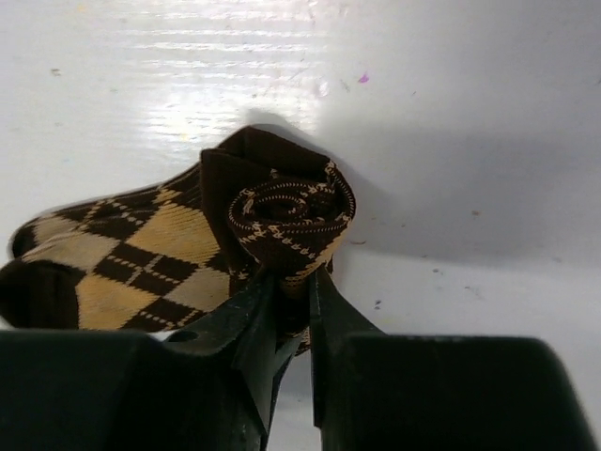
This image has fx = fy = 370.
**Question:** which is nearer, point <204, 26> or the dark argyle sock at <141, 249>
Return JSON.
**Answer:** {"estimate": "point <204, 26>"}

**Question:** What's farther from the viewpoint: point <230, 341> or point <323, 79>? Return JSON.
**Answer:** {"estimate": "point <323, 79>"}

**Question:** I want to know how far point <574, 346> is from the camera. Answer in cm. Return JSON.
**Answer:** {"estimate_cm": 16.7}

